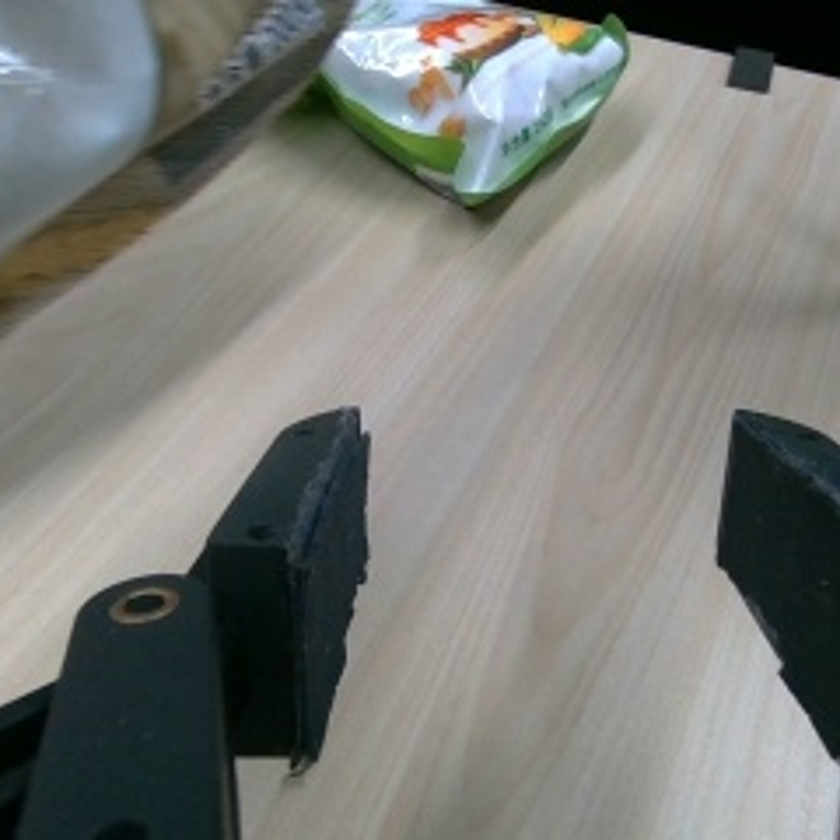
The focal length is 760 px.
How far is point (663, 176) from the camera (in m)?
0.319
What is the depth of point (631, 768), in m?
0.158
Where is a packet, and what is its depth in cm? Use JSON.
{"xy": [467, 82], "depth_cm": 27.0}
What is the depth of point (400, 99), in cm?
28.0
